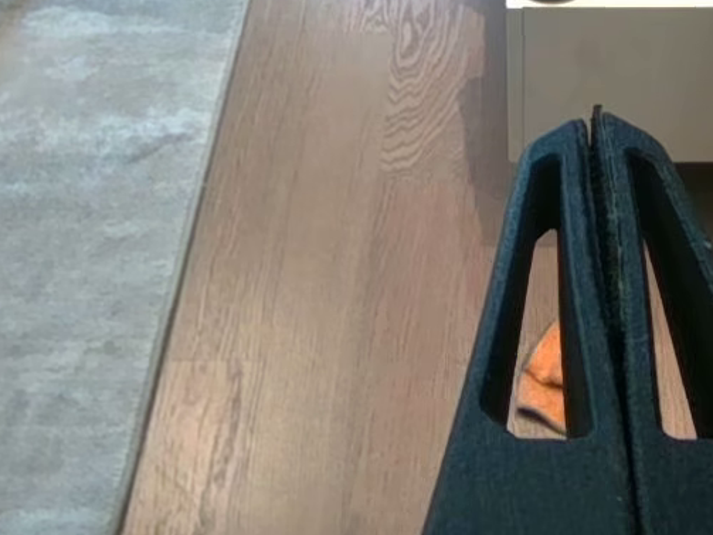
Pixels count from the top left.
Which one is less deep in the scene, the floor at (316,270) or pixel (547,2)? pixel (547,2)
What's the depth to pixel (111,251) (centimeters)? 143.1
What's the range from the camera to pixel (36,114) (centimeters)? 159.5
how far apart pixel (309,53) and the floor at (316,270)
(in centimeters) 44.2
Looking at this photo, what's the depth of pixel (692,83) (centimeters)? 111.0
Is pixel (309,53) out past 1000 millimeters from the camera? yes
